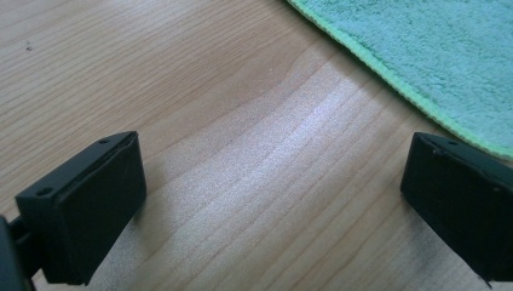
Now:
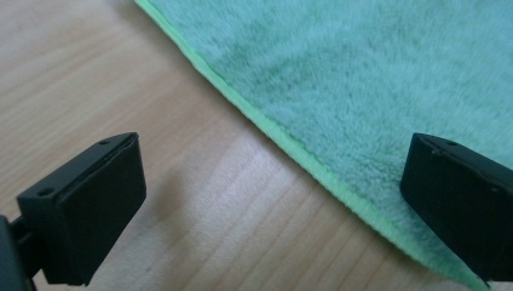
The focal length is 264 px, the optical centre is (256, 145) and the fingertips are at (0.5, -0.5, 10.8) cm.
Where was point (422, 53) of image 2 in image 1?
out of view
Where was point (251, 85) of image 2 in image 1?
[322, 4]
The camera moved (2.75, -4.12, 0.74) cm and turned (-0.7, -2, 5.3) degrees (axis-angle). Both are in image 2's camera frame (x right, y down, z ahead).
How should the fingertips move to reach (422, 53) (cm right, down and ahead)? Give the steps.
Same point in image 1: out of view, so can't triangulate
Depth ~ 11.1 cm
Right of the camera = (x - centre x) * depth / focal length = (422 - 256) * 11.1 / 264 = 7.0 cm
Down from the camera = (y - centre y) * depth / focal length = (53 - 145) * 11.1 / 264 = -3.9 cm
Offset = (right, down, depth) - fingertips = (7.0, -3.9, 11.1) - (0.5, -0.5, 10.8) = (6.5, -3.4, 0.3) cm
If I closed now, would that point be between the fingertips? no
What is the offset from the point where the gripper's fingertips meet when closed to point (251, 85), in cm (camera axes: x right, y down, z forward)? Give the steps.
Same point in image 1: (322, 4)
Lens distortion: small
With the camera's turn undone = (322, 4) rotated by (0.7, 2, -5.3) degrees = (319, -7)
Shift in y = -7 - 85 = -92 px
Pixels from centre = -7 - 145 = -152 px
Depth = (focal length * move down - pixels from centre * move ahead) / shift = (264 * (-4.12) - (-152) * 0.74) / (-92) = (-1087.68 - (-112.48)) / (-92) = -975.2 / (-92) = 10.6 cm
Right of the camera = (x - centre x) * depth / focal length = (251 - 256) * 10.6 / 264 = -0.2 cm
Down from the camera = (y - centre y) * depth / focal length = (85 - 145) * 10.6 / 264 = -2.4 cm
Offset = (right, down, depth) - fingertips = (-0.2, -2.4, 10.6) - (0.5, -0.5, 10.8) = (-0.7, -1.9, -0.2) cm
If I closed now, would that point be between the fingertips? no
